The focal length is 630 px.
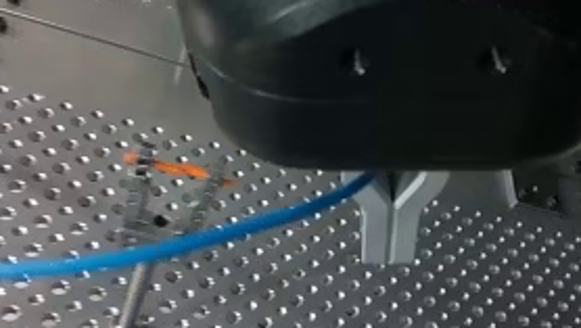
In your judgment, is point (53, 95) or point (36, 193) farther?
point (53, 95)

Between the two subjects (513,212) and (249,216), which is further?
(513,212)

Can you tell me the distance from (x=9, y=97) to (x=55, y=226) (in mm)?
103

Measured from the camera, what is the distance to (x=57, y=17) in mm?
488

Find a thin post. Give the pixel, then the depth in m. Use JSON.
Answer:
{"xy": [136, 291], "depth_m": 0.321}

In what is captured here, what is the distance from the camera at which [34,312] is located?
350 millimetres

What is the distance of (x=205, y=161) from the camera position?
1.485 feet

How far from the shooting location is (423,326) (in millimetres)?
419

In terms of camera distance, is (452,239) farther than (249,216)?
Yes

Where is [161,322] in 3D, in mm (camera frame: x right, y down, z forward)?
(-74, 91, 366)

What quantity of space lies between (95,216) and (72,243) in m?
0.02

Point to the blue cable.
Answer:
[99,260]

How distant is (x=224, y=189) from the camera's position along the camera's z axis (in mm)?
443

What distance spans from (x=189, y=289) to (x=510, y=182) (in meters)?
0.30

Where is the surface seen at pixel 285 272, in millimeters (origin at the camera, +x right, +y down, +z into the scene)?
(-4, 71, 413)

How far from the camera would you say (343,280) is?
1.383 ft

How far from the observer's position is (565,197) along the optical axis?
555mm

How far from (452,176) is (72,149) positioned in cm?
29.2

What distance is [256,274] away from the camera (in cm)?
40.6

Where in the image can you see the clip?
[151,186]
